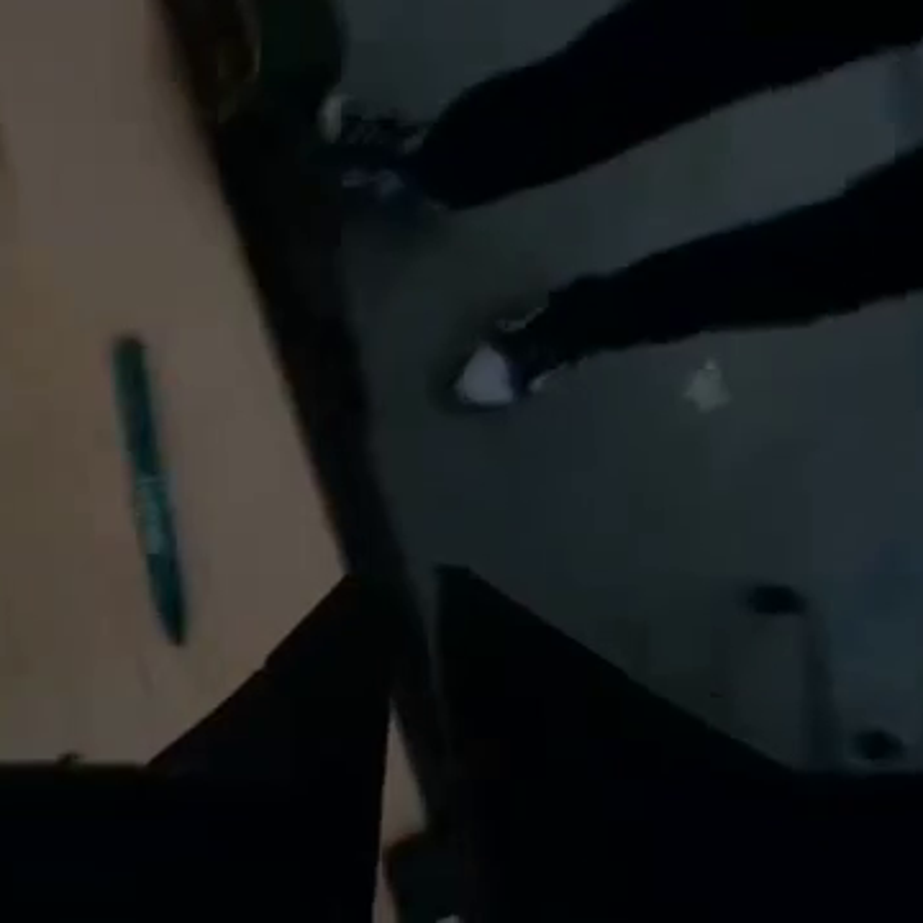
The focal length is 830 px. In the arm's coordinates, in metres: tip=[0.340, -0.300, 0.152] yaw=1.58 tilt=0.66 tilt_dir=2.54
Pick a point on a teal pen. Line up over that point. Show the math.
Teal pen: at (147, 488)
Where the gripper would land: (172, 615)
Offset right in the picture ≈ -0.010 m
Offset up in the picture ≈ 0.037 m
Picture right, in the arm's axes = (cos(yaw), sin(yaw)) = (cos(1.58), sin(1.58)) = (-0.009, 1.000)
Picture up, in the arm's axes = (-sin(yaw), cos(yaw)) = (-1.000, -0.009)
Move = offset right * picture right + offset up * picture up = -0.010 * (-0.009, 1.000) + 0.037 * (-1.000, -0.009) = (-0.037, -0.010) m
Target = tip + move = (0.340, -0.300) + (-0.037, -0.010) = (0.303, -0.310) m
Distance to move = sqrt((-0.037)^2 + (-0.010)^2) = 0.038 m
Lined up before the move (within 0.02 m)? 0.038 >= 0.02, so no
